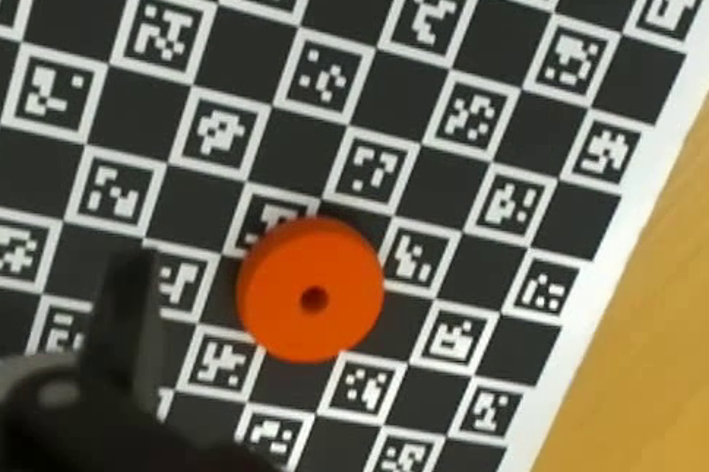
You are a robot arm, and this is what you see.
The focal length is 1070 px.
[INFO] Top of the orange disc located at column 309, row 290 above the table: 1.1 in
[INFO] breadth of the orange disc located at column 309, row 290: 1.4 in
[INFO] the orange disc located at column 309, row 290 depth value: 10.6 in
